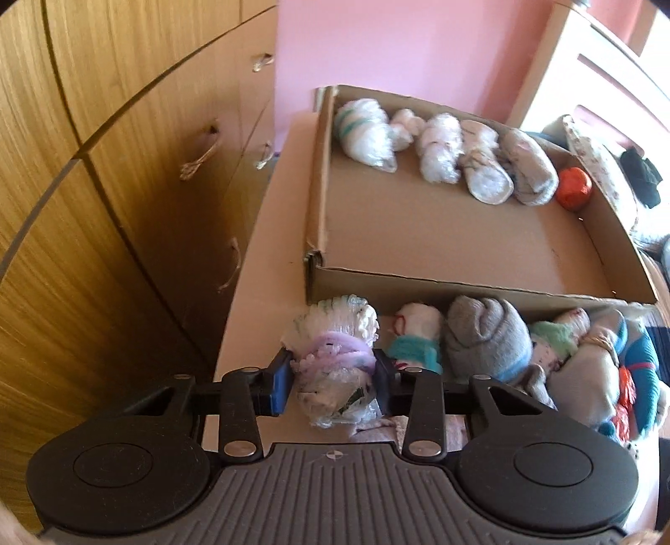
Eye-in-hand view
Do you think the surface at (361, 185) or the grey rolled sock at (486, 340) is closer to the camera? grey rolled sock at (486, 340)
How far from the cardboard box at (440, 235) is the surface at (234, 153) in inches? 15.3
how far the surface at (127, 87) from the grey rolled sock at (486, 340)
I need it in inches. 11.0
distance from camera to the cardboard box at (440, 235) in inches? 9.3
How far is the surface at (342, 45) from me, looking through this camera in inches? 23.8
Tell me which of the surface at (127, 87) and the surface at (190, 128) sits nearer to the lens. surface at (127, 87)
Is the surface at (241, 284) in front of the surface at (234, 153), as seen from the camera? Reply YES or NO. YES
